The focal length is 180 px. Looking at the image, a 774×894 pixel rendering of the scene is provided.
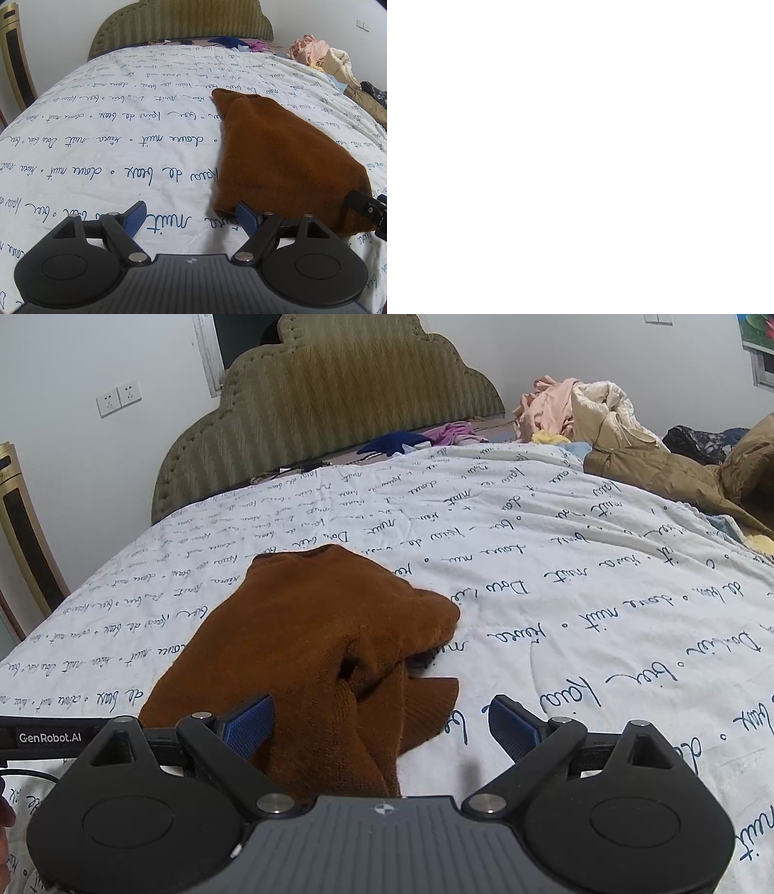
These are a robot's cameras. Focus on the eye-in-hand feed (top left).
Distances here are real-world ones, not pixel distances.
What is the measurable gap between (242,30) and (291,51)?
0.743 metres

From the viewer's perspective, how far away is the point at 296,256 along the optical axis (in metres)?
0.055

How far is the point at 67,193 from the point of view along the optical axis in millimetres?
184

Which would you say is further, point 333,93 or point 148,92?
point 333,93

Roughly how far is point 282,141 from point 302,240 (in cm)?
15.1

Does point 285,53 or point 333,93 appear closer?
point 333,93

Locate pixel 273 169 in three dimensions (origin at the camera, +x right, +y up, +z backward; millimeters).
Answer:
(85, -10, -174)

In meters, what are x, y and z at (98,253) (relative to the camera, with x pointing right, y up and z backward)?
(-0.037, -0.037, -0.058)

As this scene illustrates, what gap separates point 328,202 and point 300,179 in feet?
0.136

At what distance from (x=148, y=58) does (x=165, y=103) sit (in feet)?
1.059

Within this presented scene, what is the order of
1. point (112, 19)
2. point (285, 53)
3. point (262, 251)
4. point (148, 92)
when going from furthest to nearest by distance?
point (285, 53) → point (112, 19) → point (148, 92) → point (262, 251)

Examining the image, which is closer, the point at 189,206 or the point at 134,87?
the point at 189,206

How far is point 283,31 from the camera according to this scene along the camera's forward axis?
166.1 centimetres

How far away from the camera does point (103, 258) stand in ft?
0.183

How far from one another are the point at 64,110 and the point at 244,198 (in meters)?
0.373

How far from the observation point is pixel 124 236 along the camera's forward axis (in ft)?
0.236

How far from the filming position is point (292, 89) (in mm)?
436

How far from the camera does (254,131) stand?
0.215 m

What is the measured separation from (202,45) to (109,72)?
0.849 meters

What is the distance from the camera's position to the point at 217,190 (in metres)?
0.200

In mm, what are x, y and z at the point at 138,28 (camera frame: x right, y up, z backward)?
(-365, 900, -953)

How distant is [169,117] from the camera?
30.5 cm

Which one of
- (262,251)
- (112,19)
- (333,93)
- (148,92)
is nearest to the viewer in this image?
(262,251)
